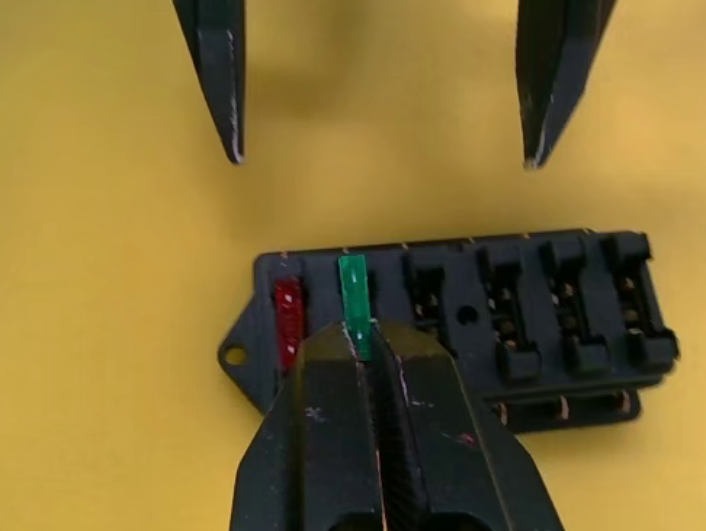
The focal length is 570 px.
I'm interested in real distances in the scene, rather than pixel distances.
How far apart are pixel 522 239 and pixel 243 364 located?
2.87 inches

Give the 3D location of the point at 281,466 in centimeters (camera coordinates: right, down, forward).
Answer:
(-0.8, 2.2, 6.3)

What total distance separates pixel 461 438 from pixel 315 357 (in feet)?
0.07

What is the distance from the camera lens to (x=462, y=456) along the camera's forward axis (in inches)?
2.52

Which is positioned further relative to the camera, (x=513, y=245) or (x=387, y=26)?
(x=387, y=26)

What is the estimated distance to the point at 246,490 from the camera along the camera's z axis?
6.1 centimetres

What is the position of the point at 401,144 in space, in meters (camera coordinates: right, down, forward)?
(0.014, -0.034, 0.169)

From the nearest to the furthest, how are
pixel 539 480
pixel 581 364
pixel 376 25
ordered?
1. pixel 539 480
2. pixel 581 364
3. pixel 376 25

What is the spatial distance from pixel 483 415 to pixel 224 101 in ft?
0.30

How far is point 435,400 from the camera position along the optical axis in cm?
7.0

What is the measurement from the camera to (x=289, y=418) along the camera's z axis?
69mm

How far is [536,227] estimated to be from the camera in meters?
0.17

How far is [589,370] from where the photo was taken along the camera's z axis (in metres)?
0.12

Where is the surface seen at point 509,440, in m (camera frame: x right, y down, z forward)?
(0.018, 0.021, 0.069)

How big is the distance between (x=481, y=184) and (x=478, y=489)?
4.66 inches

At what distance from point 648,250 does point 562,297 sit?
0.02m

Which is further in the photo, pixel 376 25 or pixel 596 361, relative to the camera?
pixel 376 25

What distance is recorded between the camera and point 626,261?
13.4cm

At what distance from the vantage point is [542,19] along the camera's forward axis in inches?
5.40

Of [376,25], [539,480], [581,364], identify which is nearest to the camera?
[539,480]

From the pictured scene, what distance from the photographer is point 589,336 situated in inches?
5.10

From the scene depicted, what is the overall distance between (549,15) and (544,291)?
0.06m

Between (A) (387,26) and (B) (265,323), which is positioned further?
(A) (387,26)
